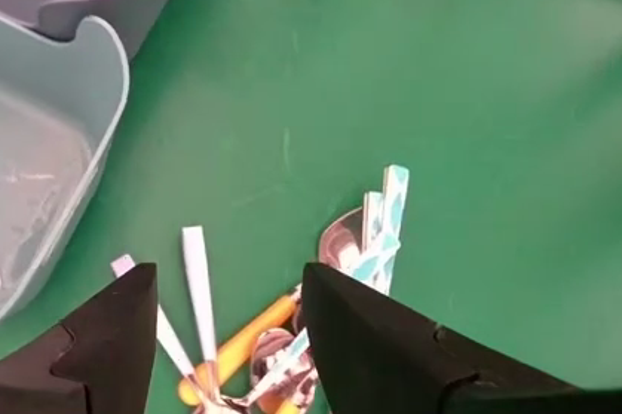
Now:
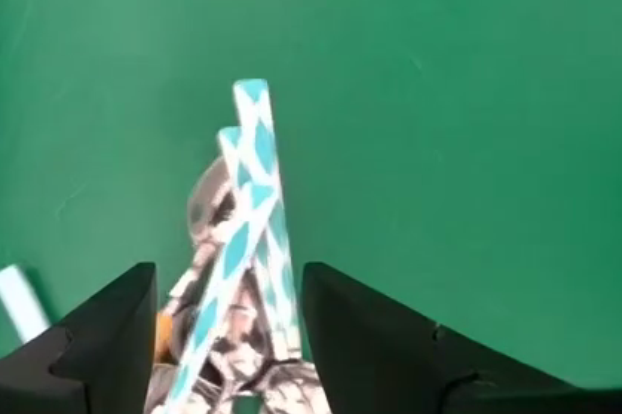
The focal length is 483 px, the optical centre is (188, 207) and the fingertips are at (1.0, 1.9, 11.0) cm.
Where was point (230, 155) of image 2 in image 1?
[372, 210]
